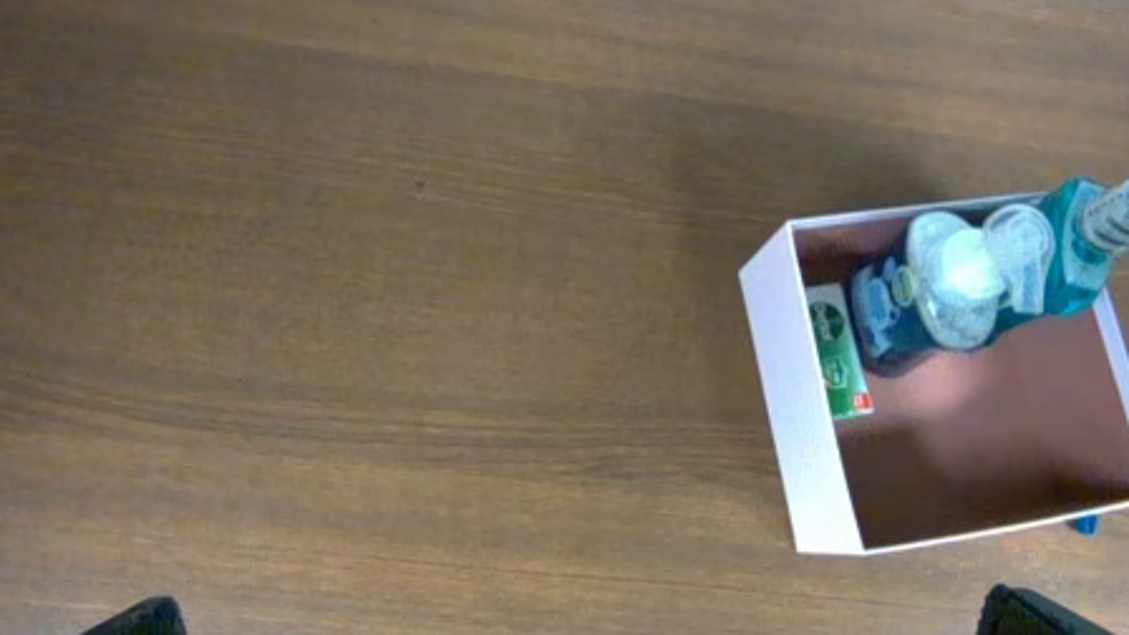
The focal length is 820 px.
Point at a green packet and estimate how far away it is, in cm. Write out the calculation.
Position in the image: (827, 298)
Edge pixels: (821, 287), (853, 416)
Apparent span = sqrt((853 - 821)^2 + (416 - 287)^2) = 133 px
True span ≈ 8.6 cm
Depth = focal length * true span / apparent span = 820 * 8.6 / 133 = 53.0 cm
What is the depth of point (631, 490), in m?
0.52
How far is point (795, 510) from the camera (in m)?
0.52
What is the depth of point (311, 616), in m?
0.48
